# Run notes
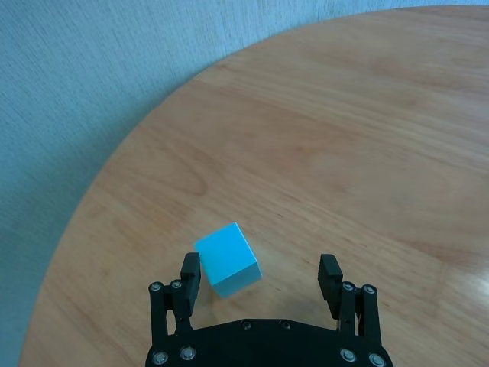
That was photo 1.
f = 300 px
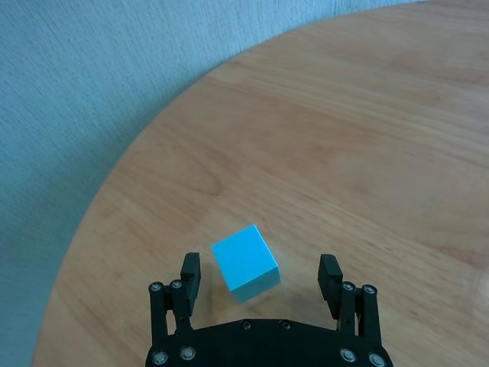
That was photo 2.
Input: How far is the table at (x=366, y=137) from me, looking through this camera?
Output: I'd estimate 23.9 centimetres.
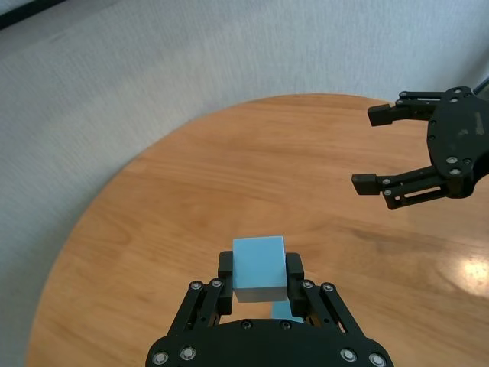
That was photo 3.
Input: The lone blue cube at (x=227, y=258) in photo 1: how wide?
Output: About 3.0 centimetres across.
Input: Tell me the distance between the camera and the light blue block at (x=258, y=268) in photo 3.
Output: That's 16.2 centimetres.
